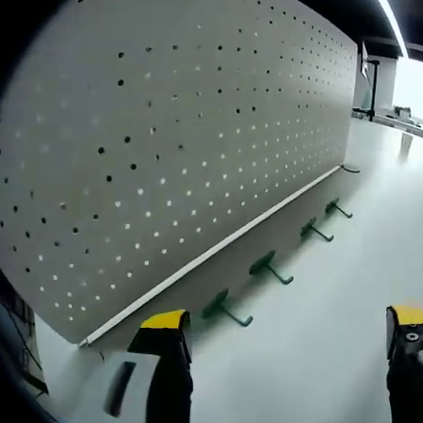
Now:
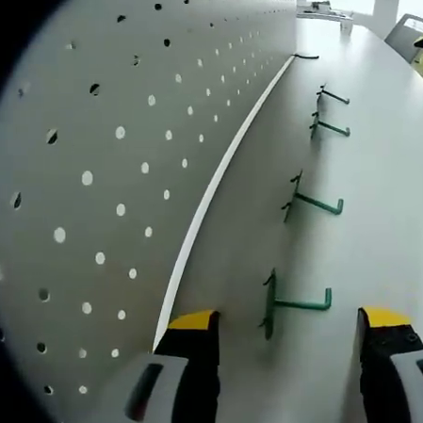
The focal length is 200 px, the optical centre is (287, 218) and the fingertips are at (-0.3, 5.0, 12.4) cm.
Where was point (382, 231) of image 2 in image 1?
[308, 305]
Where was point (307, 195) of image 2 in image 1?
[272, 266]
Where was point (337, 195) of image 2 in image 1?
[292, 274]
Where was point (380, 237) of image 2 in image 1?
[304, 308]
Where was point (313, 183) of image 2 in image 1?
[282, 261]
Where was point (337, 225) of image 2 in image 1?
[280, 289]
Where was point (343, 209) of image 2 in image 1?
[290, 283]
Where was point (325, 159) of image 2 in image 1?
[301, 251]
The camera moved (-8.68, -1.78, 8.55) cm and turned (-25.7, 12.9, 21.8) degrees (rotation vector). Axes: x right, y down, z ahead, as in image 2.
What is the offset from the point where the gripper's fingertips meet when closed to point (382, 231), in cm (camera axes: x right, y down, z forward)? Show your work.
Match in image 1: (308, 305)
Lens distortion: small
With the camera's turn undone = (308, 305) rotated by (25.7, -12.9, -21.8) degrees = (275, 207)
Disparity in x = 275 - 382 = -107 px
Pixels from centre = 275 - 287 = -12 px
Depth = (focal length × move right - pixels from centre × move ahead) / disparity = (200 × (-8.68) - (-12) × 8.55) / (-107) = (-1736 - (-102.6)) / (-107) = -1633.4 / (-107) = 15.3 cm
Right of the camera ≈ 7.9 cm
Down from the camera ≈ 1.0 cm
From the fingertips = (right, down, depth) - fingertips = (7.9, 1.0, 15.3) - (-0.3, 5.0, 12.4) = (8.2, -4.0, 2.9) cm
Between the fingers? no
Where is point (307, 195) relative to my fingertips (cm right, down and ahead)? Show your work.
Match in image 1: (272, 266)
Lens distortion: small
With the camera's turn undone = (272, 266) rotated by (25.7, -12.9, -21.8) degrees = (228, 188)
Disparity in x = 228 - 307 = -79 px
Pixels from centre = 228 - 287 = -59 px
Depth = (focal length × move right - pixels from centre × move ahead) / disparity = (200 × (-8.68) - (-59) × 8.55) / (-79) = (-1736 - (-504.45)) / (-79) = -1231.55 / (-79) = 15.6 cm
Right of the camera = (x - centre x) × depth / focal length = (307 - 287) × 15.6 / 200 = 1.6 cm
Down from the camera = (y - centre y) × depth / focal length = (195 - 218) × 15.6 / 200 = -1.8 cm
From the fingertips = (right, down, depth) - fingertips = (1.6, -1.8, 15.6) - (-0.3, 5.0, 12.4) = (1.9, -6.8, 3.2) cm
Between the fingers? no
